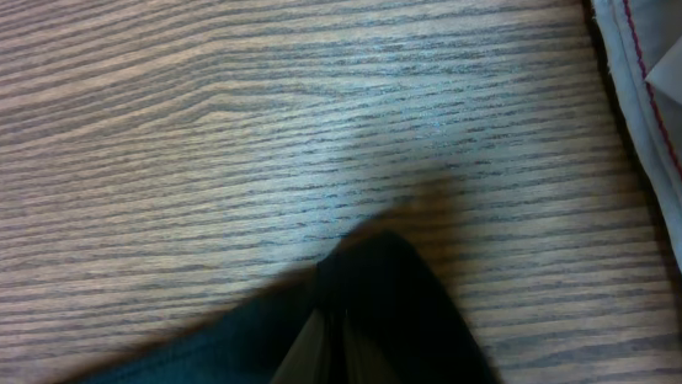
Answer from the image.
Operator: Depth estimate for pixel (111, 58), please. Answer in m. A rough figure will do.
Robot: roughly 0.14 m
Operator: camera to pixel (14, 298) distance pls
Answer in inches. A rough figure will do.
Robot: roughly 6 in
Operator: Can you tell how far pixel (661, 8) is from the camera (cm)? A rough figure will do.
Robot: roughly 10 cm
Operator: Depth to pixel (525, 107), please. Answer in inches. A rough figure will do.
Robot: roughly 5 in
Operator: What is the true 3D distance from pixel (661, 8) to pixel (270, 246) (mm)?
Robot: roughly 126 mm
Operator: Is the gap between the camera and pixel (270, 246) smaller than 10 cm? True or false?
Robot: false
